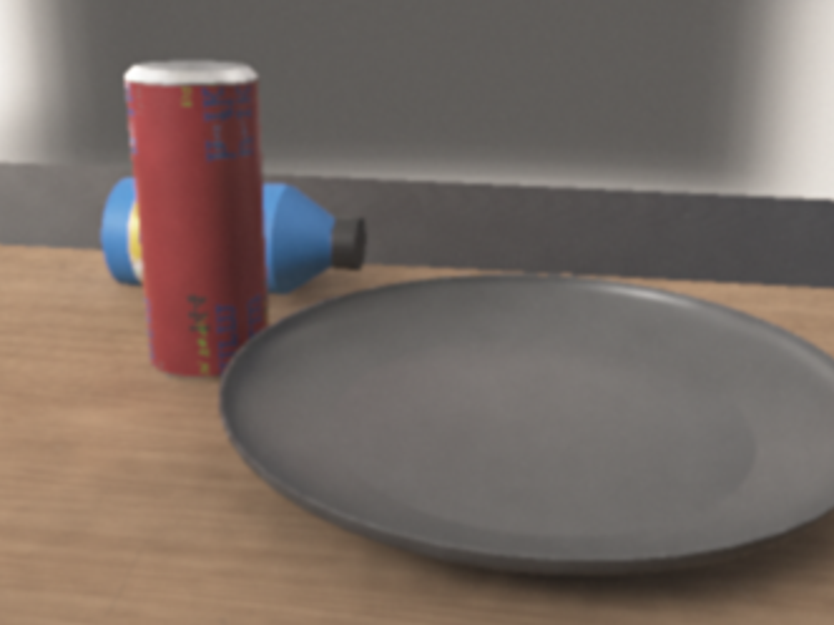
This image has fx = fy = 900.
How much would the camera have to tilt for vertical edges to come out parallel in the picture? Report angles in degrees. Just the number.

20

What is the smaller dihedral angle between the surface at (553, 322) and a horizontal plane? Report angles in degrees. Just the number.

16

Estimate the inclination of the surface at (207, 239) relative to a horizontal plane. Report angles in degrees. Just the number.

90

